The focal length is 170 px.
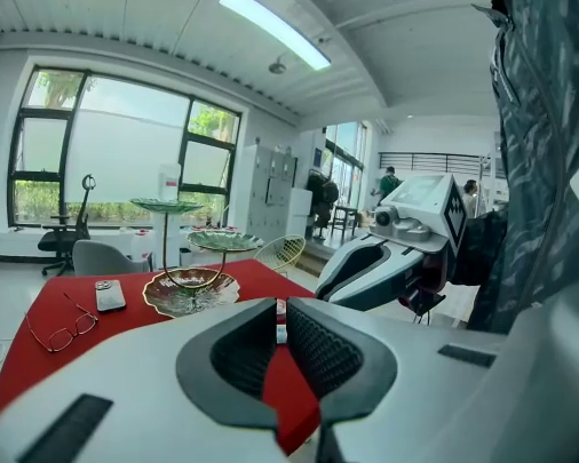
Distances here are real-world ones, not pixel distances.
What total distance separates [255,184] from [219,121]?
1381mm

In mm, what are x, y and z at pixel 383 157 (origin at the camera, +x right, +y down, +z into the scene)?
(3551, -2699, 5636)

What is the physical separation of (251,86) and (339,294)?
11.029ft

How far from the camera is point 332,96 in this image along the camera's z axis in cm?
237.4

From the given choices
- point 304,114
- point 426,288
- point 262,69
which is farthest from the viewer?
point 304,114

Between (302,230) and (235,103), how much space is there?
8.877 feet

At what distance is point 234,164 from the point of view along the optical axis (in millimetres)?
2926

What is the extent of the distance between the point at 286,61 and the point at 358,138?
4.196 meters

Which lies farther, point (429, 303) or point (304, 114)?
point (304, 114)

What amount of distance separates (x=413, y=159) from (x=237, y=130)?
6415 mm

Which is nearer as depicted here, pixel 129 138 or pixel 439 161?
pixel 129 138

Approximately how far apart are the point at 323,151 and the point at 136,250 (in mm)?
4409

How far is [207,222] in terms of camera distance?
2759 mm

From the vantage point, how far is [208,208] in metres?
2.904

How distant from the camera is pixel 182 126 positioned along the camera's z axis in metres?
2.158

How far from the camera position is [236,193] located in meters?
2.867

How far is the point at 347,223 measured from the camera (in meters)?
4.522

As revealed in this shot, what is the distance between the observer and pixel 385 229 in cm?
19.6

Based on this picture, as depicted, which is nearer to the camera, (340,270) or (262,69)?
(340,270)

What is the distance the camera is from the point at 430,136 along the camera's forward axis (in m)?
4.884

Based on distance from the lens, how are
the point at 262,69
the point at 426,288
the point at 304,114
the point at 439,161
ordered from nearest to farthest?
the point at 426,288
the point at 262,69
the point at 304,114
the point at 439,161

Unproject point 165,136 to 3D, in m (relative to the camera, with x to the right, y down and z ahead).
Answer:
(-1.904, -1.414, 2.045)

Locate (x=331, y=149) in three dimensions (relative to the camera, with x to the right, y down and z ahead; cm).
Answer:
(120.0, -231.0, 448.2)
